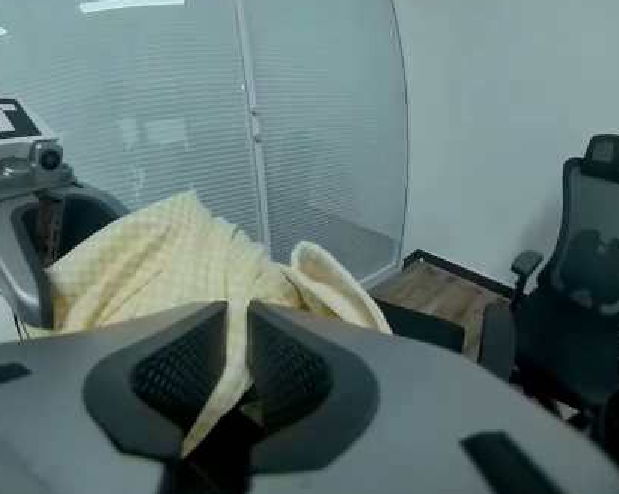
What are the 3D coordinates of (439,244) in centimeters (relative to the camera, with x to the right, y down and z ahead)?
(95.0, 1.1, 167.6)

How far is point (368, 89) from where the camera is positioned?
1.096 m

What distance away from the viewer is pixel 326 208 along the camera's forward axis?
3.920ft

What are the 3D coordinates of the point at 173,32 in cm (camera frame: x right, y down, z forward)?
(-44.0, -76.1, 47.9)

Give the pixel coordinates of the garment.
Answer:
(216, 393)

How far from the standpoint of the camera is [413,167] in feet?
5.023

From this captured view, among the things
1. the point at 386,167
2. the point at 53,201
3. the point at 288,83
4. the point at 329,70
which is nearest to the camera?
the point at 53,201

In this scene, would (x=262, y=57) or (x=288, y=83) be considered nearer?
(x=262, y=57)

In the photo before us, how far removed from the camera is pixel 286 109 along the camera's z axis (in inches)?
34.01

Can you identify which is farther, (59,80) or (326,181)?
(326,181)

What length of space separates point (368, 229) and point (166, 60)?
1389 millimetres

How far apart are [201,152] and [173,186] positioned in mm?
166

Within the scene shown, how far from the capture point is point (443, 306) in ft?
5.054

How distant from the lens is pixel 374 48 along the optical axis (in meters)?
1.029

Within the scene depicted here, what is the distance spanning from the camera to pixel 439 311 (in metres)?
1.514

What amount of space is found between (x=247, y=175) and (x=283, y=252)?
431 millimetres

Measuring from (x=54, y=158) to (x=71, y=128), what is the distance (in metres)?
0.735

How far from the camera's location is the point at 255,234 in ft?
3.285
